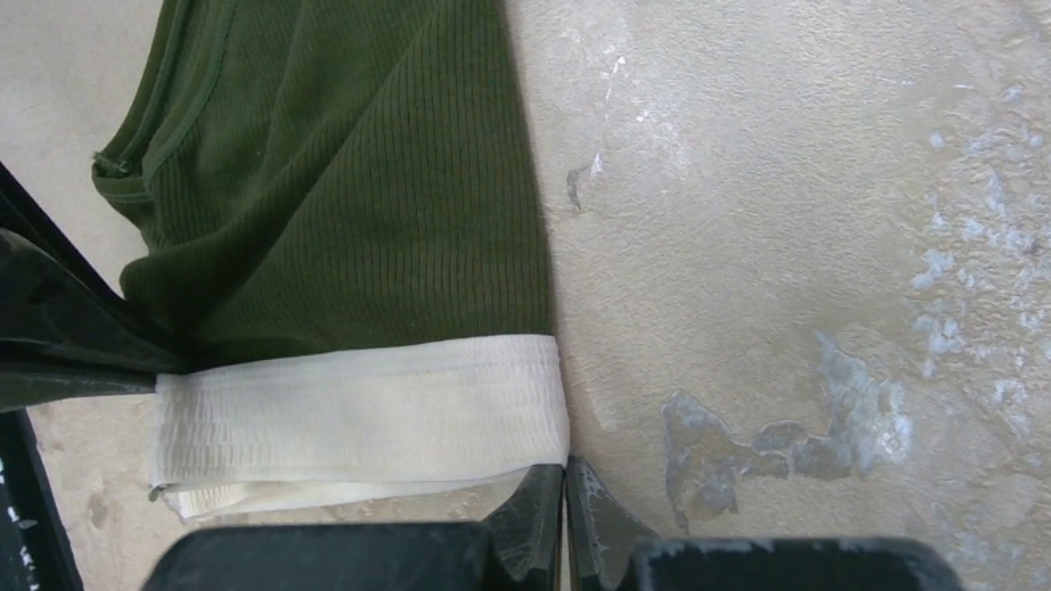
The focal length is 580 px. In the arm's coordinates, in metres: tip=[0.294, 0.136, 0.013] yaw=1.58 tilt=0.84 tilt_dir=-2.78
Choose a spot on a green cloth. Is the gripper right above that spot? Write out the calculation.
Green cloth: pixel (315, 162)
Where the gripper would land: (576, 461)
Error right in the image ≈ -0.080 m
Error up in the image ≈ 0.088 m
Image right, in the arm's axes = (cos(yaw), sin(yaw)) = (cos(1.58), sin(1.58)) = (-0.009, 1.000)
Image up, in the arm's axes = (-sin(yaw), cos(yaw)) = (-1.000, -0.009)
Move = error right * image right + error up * image up = -0.080 * (-0.009, 1.000) + 0.088 * (-1.000, -0.009) = (-0.087, -0.081) m
Target = tip + move = (0.294, 0.136) + (-0.087, -0.081) = (0.207, 0.055) m
Length of the move = sqrt((-0.087)^2 + (-0.081)^2) = 0.119 m
Lined up (within 0.02 m)? 0.119 >= 0.02, so no
